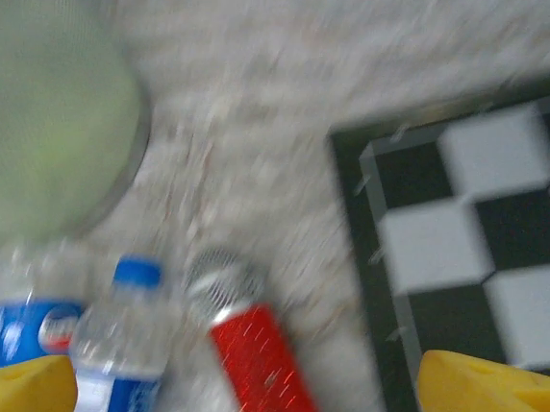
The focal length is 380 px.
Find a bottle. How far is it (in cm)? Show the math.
Location: (119, 350)
Opposite edges: (70, 349), (167, 361)
Size in pixels = sqrt((167 - 70)^2 + (361 - 349)^2) = 98 px
Physical size: about 5.8 cm
Depth = focal length * physical size / size in pixels = 380 * 5.8 / 98 = 22.5 cm
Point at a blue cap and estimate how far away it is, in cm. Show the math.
Location: (140, 272)
Opposite edges: (117, 268), (160, 275)
Size in pixels = sqrt((160 - 117)^2 + (275 - 268)^2) = 44 px
Physical size: about 2.9 cm
Depth = focal length * physical size / size in pixels = 380 * 2.9 / 44 = 25.0 cm
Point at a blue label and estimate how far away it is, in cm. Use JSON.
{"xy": [29, 330], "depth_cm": 23.3}
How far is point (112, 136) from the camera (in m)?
0.272
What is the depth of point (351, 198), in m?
0.205
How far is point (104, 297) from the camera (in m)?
0.286
